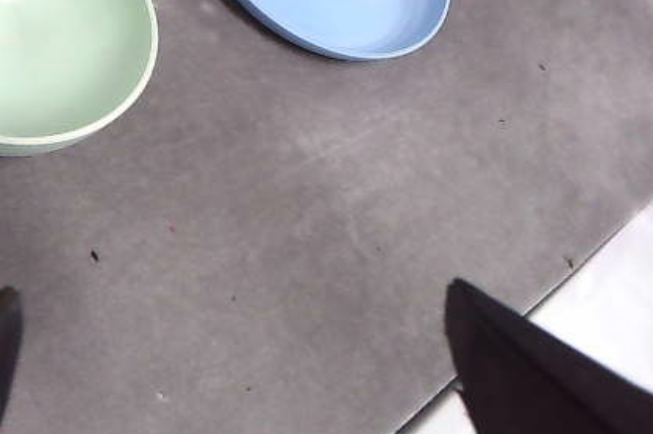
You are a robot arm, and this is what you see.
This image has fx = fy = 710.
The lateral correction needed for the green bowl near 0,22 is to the left.
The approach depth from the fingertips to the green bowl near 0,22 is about 25.6 centimetres.
